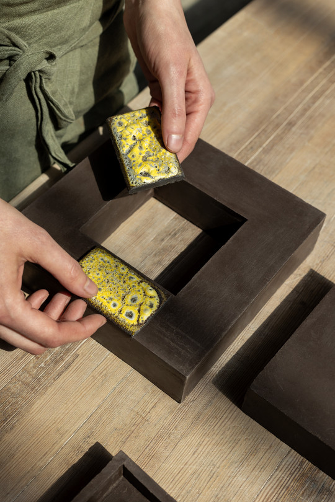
The dark clay block at pixel x=219, y=281 has a depth from the camera of 61.0 centimeters.
From where the picture was taken, the spot at x=320, y=284 is about 66.1 centimeters away.
A straight line from the spot at x=98, y=218 to the dark clay block at pixel x=219, y=281 would be 11.7 centimeters long.
The spot at x=229, y=52 is farther from the camera than the spot at x=130, y=298 by 22.4 centimeters.
